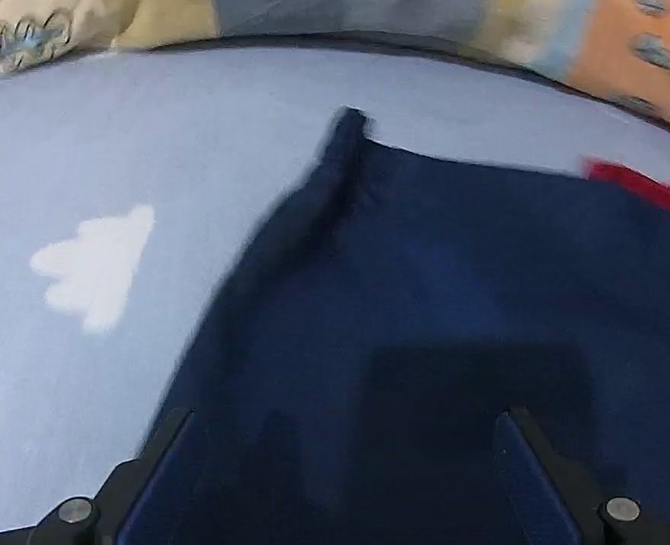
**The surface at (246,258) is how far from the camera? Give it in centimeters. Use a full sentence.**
The estimated depth of the surface at (246,258) from the camera is 19.6 cm.

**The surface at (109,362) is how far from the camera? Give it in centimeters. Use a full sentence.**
The estimated depth of the surface at (109,362) from the camera is 18.1 cm.

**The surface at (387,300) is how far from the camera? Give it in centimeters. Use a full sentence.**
The estimated depth of the surface at (387,300) from the camera is 18.2 cm.

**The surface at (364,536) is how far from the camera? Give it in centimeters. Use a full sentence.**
The estimated depth of the surface at (364,536) from the camera is 12.4 cm.

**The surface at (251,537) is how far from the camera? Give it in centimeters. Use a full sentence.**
The estimated depth of the surface at (251,537) from the camera is 12.3 cm.

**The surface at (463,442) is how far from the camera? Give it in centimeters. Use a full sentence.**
The estimated depth of the surface at (463,442) from the camera is 14.4 cm.

